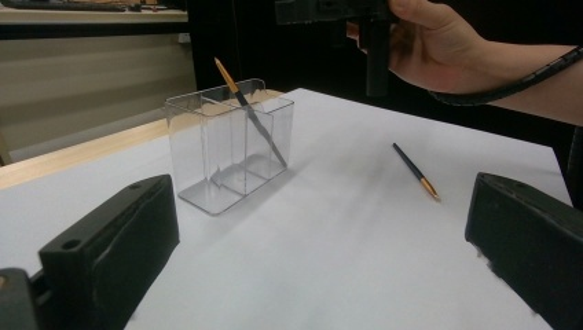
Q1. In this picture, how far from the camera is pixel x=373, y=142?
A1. approx. 467 mm

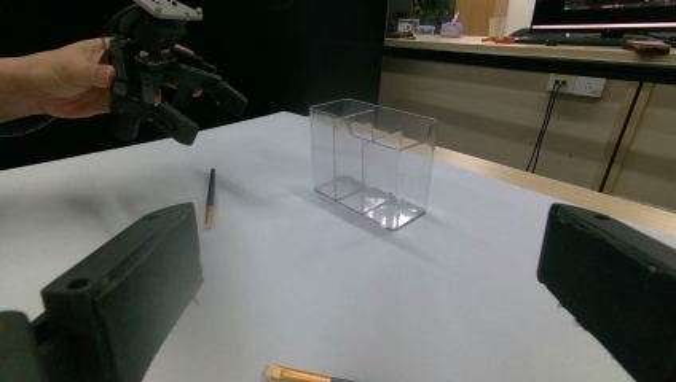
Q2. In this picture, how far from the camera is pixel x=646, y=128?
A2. approx. 1171 mm

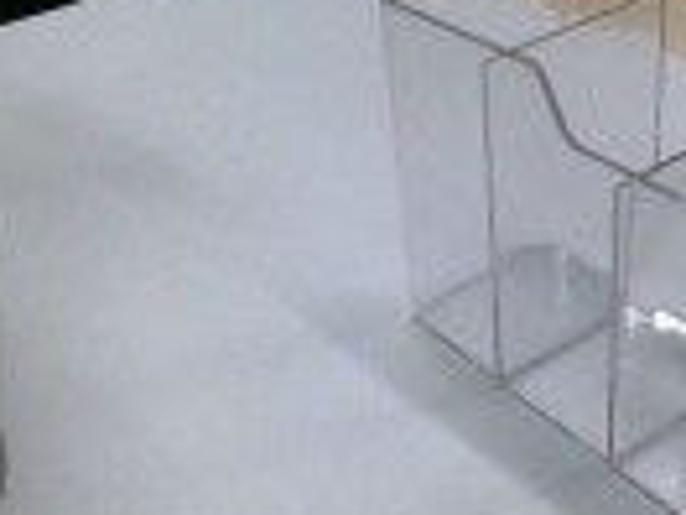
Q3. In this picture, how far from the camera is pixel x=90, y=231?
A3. approx. 393 mm

